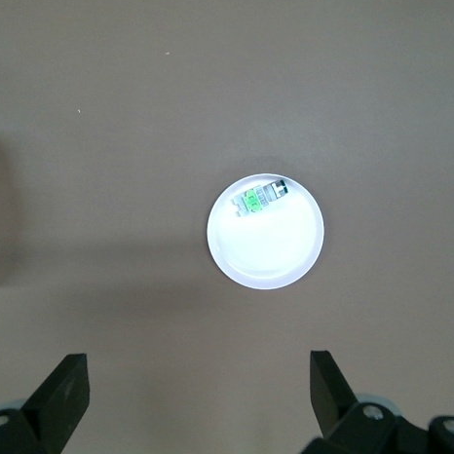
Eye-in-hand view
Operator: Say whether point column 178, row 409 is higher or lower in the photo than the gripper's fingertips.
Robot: Lower.
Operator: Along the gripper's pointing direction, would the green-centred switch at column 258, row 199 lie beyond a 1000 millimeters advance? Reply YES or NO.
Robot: NO.
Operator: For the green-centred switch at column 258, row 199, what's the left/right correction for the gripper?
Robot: 6.7 centimeters to the right.
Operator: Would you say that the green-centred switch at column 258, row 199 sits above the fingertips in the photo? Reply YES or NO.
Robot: YES.
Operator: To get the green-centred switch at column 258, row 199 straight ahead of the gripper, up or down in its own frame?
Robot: Up.
